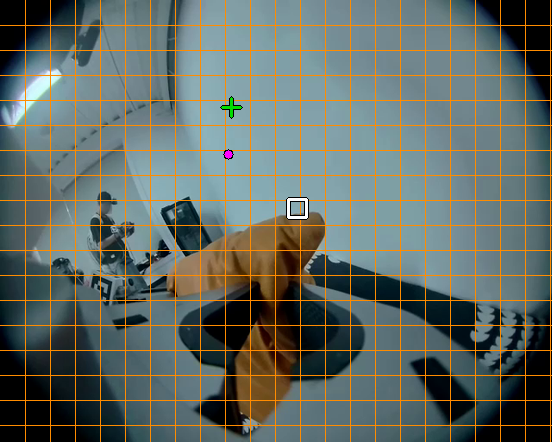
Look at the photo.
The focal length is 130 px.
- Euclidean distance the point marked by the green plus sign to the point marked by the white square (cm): 53
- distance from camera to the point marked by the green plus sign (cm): 45
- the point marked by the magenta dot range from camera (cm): 70
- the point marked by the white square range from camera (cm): 45
